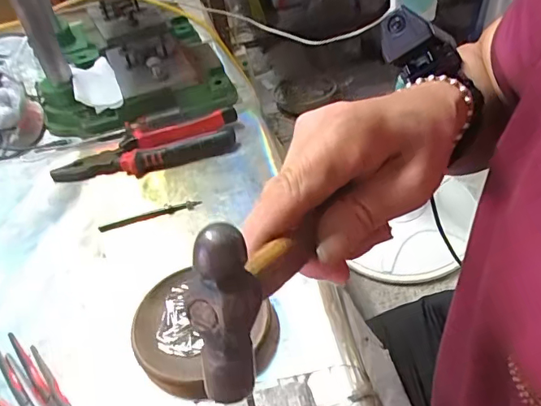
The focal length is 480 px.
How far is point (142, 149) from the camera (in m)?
0.561
